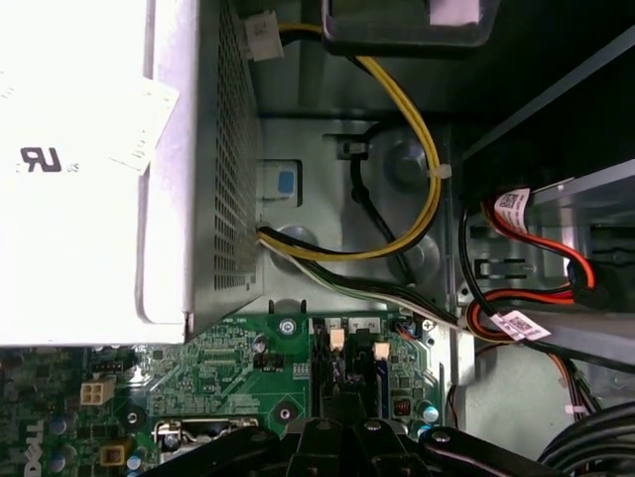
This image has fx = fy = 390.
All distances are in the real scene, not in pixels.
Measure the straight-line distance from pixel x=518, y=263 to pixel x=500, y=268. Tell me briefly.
~0.011 meters
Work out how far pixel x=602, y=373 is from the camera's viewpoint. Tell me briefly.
Somewhere near 0.164 meters.
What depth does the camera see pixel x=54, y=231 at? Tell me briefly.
It's 0.061 meters away.
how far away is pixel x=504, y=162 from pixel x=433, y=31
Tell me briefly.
I get 0.116 meters.
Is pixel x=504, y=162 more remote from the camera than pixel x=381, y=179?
nope
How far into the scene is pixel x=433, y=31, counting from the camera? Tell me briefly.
Approximately 0.072 meters.
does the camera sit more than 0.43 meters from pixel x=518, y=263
nope
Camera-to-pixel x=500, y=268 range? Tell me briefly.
Somewhere near 0.215 meters.
